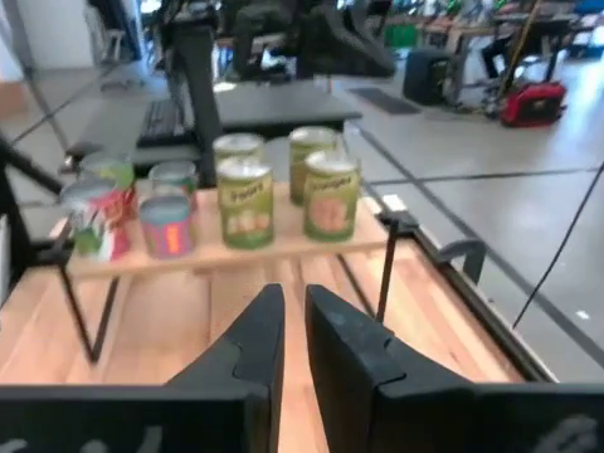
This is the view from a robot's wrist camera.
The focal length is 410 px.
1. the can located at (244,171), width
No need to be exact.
It's about 6 centimeters across.
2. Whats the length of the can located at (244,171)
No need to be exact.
around 11 centimeters
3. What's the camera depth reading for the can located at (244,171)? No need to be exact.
Close to 47 centimeters.
